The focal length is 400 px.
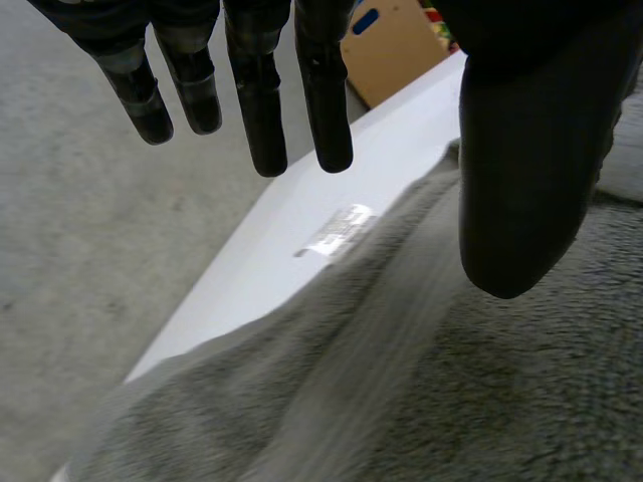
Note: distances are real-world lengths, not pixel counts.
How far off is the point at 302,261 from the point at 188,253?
32.5 cm

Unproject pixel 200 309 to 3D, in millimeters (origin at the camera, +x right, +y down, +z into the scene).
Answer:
(-168, 90, 542)

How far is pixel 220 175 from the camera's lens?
2.544 ft

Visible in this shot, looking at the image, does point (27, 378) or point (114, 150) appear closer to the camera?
point (27, 378)

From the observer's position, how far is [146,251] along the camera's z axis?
617 millimetres

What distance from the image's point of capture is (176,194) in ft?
2.262

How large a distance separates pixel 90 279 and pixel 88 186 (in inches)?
5.69

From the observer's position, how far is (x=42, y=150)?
0.557 m

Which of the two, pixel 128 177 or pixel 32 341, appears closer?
pixel 32 341

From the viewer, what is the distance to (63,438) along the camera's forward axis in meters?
0.468

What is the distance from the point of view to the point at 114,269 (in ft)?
1.882

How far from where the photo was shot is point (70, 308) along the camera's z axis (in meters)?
0.517

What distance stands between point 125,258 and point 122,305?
7.2 cm

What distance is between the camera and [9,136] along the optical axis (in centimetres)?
53.3

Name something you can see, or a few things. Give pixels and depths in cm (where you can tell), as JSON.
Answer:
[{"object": "label", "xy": [337, 231]}, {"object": "towel", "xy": [452, 402]}, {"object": "cardboard box", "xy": [397, 45], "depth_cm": 110.6}]

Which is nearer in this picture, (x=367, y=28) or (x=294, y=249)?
(x=294, y=249)

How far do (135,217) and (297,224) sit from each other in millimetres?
281

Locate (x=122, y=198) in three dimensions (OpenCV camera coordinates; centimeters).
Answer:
(-31.5, -7.3, 61.7)
